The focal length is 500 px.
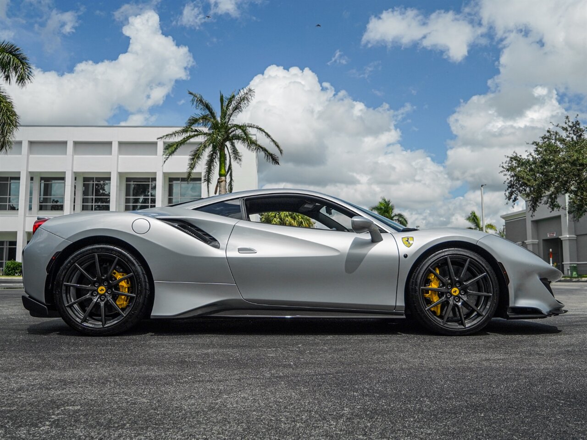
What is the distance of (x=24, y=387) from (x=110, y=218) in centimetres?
194

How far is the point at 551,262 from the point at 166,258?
4204cm

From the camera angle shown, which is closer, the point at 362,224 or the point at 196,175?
the point at 362,224

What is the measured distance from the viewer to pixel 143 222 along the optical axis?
4164 millimetres

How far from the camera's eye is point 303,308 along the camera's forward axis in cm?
401

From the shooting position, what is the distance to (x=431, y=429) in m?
1.85

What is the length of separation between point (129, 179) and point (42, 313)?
3772cm

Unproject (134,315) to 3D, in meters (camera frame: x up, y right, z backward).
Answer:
(-0.75, -1.26, -3.98)

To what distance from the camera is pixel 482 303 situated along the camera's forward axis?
4.09 meters

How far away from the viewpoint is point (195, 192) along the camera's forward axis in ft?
129

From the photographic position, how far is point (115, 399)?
7.33ft

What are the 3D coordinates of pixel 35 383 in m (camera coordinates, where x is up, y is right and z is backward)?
(-0.81, -1.28, -2.50)

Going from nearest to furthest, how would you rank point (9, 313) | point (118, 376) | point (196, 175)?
1. point (118, 376)
2. point (9, 313)
3. point (196, 175)

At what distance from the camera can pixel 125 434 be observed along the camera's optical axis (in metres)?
1.79

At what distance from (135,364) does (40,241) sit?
1795 mm

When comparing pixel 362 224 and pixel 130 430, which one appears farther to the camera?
pixel 362 224

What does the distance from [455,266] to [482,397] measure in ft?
6.48

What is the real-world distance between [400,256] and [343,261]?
469mm

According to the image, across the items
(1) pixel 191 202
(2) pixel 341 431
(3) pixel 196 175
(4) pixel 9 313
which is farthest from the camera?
(3) pixel 196 175

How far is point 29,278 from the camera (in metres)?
4.14

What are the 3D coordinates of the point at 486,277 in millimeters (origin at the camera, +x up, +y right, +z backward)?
(-468, 1561, -4070)

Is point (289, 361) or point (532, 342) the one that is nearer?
point (289, 361)

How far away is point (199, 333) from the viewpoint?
164 inches
